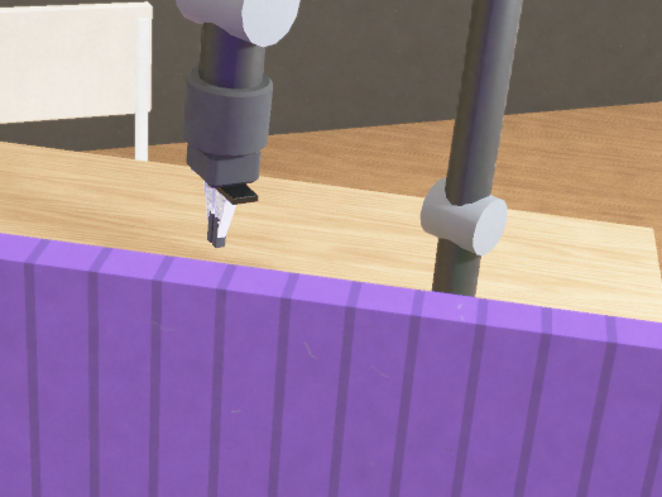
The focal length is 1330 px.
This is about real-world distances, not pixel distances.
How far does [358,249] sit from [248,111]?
71.3 centimetres

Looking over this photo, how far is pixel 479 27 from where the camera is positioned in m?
1.358

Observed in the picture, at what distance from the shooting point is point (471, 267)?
1.476m

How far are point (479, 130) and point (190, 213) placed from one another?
0.546 m

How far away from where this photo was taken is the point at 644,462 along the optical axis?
506 mm

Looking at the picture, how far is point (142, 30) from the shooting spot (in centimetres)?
292.6

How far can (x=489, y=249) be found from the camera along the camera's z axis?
1.468 metres

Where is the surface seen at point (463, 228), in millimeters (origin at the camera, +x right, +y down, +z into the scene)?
(142, -22, 1435)

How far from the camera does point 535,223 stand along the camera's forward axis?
1869 millimetres

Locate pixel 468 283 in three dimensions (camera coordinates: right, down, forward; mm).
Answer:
(153, 40, 1485)

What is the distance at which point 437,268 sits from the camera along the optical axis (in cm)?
148.9

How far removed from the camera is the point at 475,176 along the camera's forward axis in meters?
1.423

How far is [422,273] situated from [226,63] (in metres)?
0.715

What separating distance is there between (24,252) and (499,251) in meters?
1.317

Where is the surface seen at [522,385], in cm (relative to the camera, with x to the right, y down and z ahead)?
(7.2, 5.1, 49.8)

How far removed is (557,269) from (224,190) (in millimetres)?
765

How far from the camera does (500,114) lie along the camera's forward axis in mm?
1402
